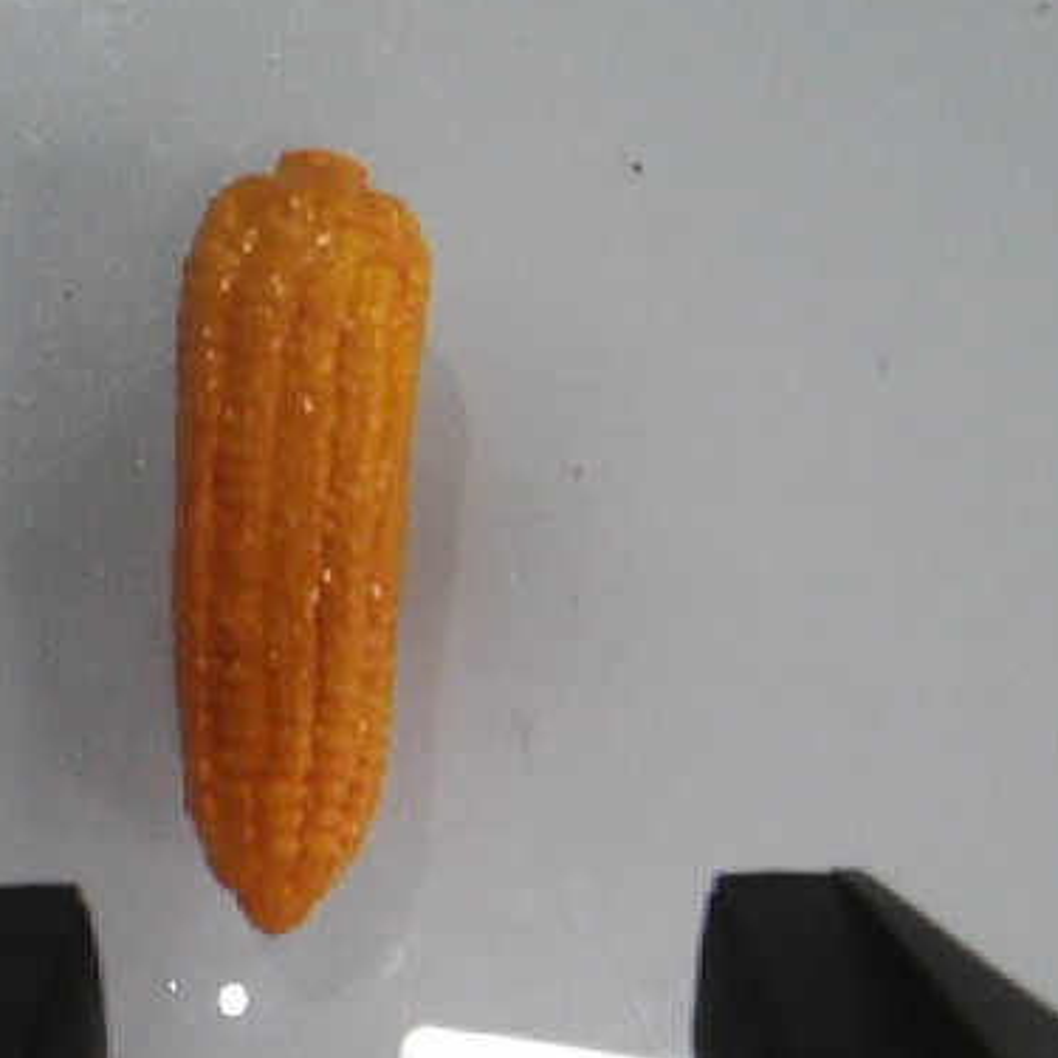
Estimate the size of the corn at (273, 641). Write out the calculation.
Actual size ~ 13.8 cm
Endpoints: (250, 914), (316, 149)
Size in the image = sqrt((316 - 250)**2 + (914 - 149)**2) = 768 px
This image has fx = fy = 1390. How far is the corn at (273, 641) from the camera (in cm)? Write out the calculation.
Depth = focal length * actual size / size in the image = 1390 * 13.8 / 768 = 25.0 cm
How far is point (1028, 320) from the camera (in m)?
0.291
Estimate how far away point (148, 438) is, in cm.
28.1
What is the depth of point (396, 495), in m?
0.247
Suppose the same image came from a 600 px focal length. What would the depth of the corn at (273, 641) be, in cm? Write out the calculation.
Depth = focal length * actual size / size in the image = 600 * 13.8 / 768 = 10.8 cm
